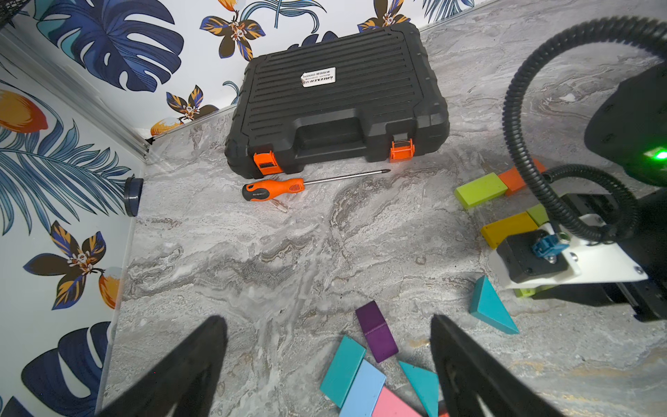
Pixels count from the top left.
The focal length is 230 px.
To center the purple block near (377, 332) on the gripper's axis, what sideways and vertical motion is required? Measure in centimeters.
Right: 5.7 cm, down: 16.5 cm
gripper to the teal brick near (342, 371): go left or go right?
Right
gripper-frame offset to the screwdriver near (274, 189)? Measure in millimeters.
Left: 93 mm, down: 84 mm, forward: 303 mm
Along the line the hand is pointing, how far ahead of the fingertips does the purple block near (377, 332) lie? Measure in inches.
4.4 in
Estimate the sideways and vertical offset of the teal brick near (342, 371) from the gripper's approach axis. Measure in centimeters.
Right: 1.6 cm, down: 20.1 cm
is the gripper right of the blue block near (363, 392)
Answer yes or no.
No
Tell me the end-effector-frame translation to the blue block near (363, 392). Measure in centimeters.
Right: 3.8 cm, down: 20.4 cm, forward: 7.5 cm
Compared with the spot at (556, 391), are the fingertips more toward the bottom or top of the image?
Top
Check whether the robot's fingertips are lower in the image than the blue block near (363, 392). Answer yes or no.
No
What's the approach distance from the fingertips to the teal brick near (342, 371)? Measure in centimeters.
9.2 cm
